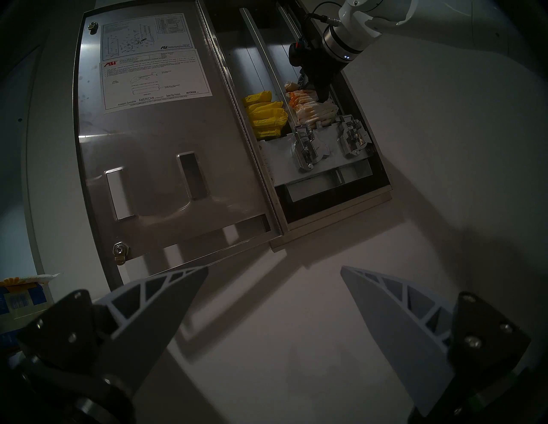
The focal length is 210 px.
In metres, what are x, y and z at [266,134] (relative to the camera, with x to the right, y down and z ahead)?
(-0.014, -0.167, 0.438)

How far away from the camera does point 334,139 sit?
0.464 m

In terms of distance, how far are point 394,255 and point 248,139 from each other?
44.9cm

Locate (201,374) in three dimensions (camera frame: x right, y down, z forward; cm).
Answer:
(-14.5, 32.5, 37.3)

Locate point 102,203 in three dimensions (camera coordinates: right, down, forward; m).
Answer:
(-0.274, -0.014, 0.299)

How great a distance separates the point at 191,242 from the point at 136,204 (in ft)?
0.412

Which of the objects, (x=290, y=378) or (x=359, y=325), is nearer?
(x=290, y=378)

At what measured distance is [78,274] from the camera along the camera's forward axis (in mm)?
350

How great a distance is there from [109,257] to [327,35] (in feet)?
1.687

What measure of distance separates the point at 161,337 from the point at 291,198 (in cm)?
36.0

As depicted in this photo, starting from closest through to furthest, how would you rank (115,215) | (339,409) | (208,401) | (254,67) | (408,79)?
(115,215), (208,401), (339,409), (254,67), (408,79)

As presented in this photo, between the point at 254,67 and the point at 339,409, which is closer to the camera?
the point at 339,409

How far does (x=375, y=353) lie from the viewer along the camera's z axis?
1.492 feet

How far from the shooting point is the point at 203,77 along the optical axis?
1.329 ft

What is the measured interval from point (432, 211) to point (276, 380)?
59.9 centimetres

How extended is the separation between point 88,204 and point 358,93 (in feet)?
2.223

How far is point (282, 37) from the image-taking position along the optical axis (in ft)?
1.863

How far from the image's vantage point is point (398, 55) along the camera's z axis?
61.2 centimetres

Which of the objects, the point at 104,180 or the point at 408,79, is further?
the point at 408,79

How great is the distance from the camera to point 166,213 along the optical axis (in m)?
0.336

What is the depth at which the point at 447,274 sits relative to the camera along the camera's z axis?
1.776 feet

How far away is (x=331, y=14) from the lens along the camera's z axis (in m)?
0.584

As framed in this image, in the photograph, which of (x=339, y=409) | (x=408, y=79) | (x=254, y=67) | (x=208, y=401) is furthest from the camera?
(x=408, y=79)
